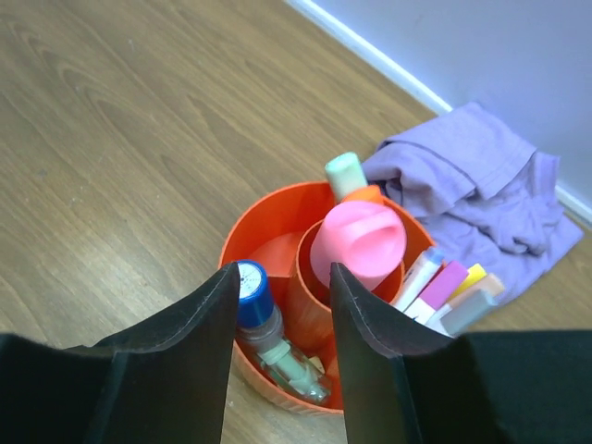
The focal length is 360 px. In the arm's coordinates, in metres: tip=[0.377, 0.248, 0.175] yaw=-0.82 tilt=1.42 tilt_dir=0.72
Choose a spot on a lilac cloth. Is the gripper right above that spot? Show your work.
Lilac cloth: pixel (477, 185)
Spot straight below the gripper: (267, 308)
Offset right in the image ≈ 0.205 m
Offset up in the image ≈ 0.151 m
Image right, in the arm's axes = (cos(yaw), sin(yaw)) = (cos(-0.82), sin(-0.82)) = (0.682, -0.731)
Image up, in the arm's axes = (-sin(yaw), cos(yaw)) = (0.731, 0.682)
Move = offset right × image right + offset up × image up = 0.205 × (0.682, -0.731) + 0.151 × (0.731, 0.682) = (0.250, -0.047) m
New position = tip + move = (0.377, 0.248) + (0.250, -0.047) = (0.627, 0.201) m
Distance to move = √(0.250² + (-0.047)²) = 0.254 m
Lined up (within 0.02 m)? 0.254 ≥ 0.02, so no
